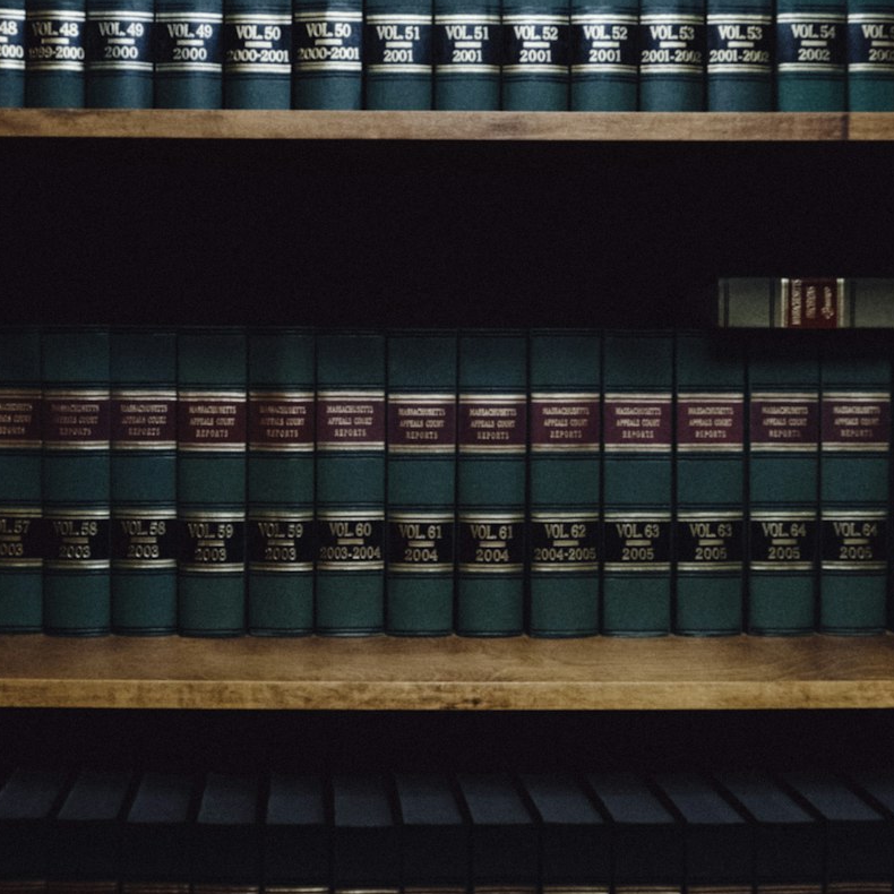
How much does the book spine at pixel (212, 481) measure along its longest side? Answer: around 24 centimeters
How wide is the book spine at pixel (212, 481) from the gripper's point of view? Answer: around 5 centimeters
